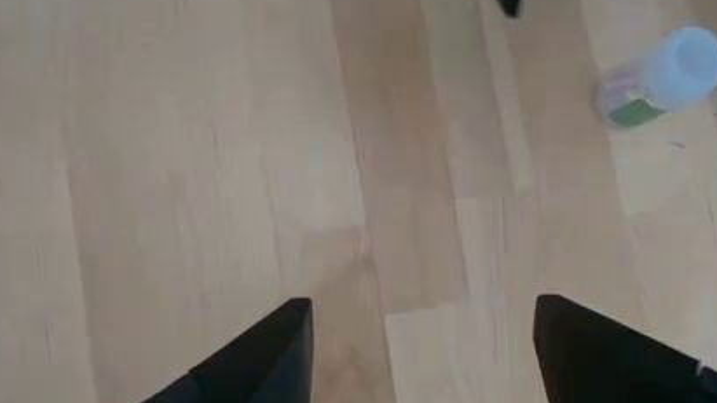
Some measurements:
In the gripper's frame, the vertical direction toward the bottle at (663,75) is up.
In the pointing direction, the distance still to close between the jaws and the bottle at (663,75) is 18 centimetres.
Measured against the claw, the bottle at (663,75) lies right.
